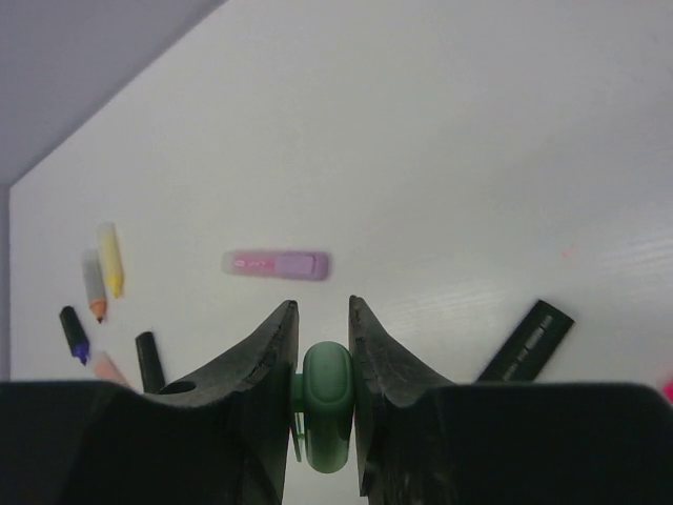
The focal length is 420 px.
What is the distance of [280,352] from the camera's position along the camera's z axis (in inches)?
4.16

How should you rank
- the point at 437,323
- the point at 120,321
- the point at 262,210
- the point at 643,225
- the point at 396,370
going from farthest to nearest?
1. the point at 120,321
2. the point at 262,210
3. the point at 437,323
4. the point at 643,225
5. the point at 396,370

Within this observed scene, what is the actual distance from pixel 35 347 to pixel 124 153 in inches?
13.29

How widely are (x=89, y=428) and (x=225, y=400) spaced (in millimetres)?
30

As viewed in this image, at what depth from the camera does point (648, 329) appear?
8.86 inches

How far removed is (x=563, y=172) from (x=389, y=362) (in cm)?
22.5

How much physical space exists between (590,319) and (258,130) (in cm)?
32.4

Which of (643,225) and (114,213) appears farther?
(114,213)

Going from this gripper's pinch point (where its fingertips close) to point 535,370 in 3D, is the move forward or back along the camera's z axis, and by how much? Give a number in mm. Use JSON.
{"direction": "forward", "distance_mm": 95}

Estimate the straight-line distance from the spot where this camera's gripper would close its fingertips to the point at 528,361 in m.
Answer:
0.158

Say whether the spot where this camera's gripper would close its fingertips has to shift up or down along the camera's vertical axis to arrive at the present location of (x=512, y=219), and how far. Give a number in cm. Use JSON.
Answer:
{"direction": "up", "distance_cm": 4.3}

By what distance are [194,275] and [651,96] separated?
0.405 metres

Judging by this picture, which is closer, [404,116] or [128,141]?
[404,116]

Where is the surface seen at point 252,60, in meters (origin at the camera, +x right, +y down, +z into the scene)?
(-0.088, -0.200, 0.424)

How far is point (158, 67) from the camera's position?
1.695 ft

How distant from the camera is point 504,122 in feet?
0.919

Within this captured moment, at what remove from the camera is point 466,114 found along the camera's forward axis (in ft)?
0.968

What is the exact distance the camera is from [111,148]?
0.559 m

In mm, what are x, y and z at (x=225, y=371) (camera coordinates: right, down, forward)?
(-23, 24, 84)

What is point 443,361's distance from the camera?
285mm

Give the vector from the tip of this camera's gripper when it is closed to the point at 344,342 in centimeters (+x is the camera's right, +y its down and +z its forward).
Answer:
(1.0, 5.0, 18.0)

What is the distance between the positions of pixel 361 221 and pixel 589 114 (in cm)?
16.9

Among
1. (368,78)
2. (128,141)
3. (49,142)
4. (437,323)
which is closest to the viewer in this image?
(437,323)

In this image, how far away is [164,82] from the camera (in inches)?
19.92

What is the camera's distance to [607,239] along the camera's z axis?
0.789 feet

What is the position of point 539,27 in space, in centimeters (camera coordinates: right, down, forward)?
(13.4, -15.1, 27.3)

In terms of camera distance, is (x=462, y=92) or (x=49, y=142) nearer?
(x=462, y=92)
